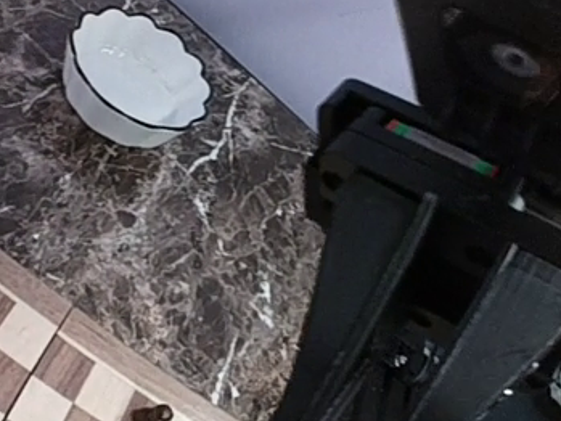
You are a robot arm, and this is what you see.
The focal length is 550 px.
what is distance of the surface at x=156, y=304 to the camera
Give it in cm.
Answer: About 39.3 cm.
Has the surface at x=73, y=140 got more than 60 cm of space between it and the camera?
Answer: Nope
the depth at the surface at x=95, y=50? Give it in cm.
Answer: Close to 45.0 cm.
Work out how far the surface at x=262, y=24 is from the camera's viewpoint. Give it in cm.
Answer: It's about 67.5 cm away.
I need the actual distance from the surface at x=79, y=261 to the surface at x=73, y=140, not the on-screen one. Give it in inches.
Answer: Around 4.2 in, point to point.
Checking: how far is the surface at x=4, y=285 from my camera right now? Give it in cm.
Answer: Depth: 29.6 cm.
